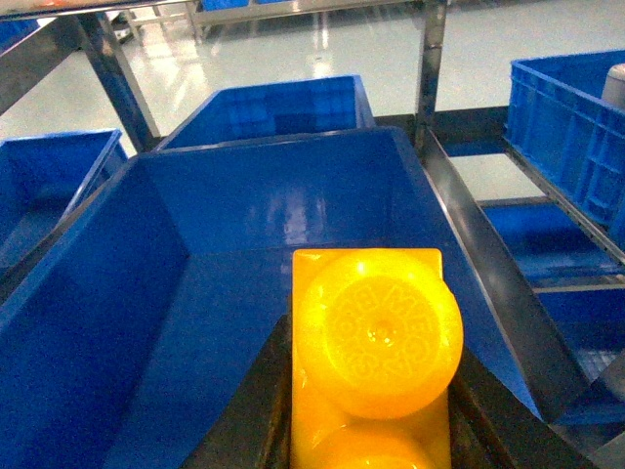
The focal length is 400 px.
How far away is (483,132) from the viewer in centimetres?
92.0

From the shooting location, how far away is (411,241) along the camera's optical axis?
0.401 meters

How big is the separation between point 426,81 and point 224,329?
2.209 feet

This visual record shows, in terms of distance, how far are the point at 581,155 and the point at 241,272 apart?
0.554 m

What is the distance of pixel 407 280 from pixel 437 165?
773 millimetres

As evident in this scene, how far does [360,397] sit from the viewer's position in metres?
0.063

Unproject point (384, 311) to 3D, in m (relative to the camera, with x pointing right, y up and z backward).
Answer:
(0.011, -0.012, -0.067)

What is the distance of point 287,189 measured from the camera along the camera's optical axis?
0.539 metres

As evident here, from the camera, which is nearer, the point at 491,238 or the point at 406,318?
the point at 406,318

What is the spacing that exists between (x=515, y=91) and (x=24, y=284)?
0.906 metres

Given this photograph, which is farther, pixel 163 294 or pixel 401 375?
pixel 163 294

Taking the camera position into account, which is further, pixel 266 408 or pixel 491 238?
pixel 491 238

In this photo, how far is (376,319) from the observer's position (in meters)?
0.066

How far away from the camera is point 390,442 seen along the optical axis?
0.220 feet

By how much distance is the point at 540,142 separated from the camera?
740 millimetres

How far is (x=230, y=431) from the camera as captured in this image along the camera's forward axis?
62mm

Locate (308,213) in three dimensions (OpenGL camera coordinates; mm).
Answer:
(-18, 40, -559)
